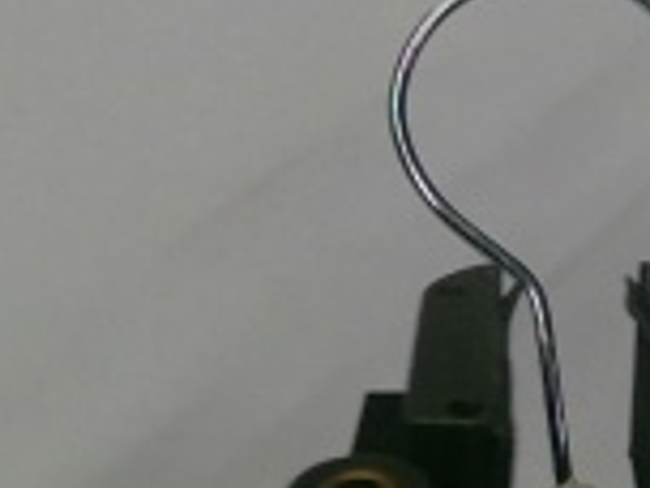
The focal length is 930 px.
> Range to point <511, 49>?
23.9 centimeters
> Could you check if point <310, 383> is closer to the camera than 40 centimeters?
yes
> I want to know how far point <438, 271> is from the camera.
19.8 centimeters
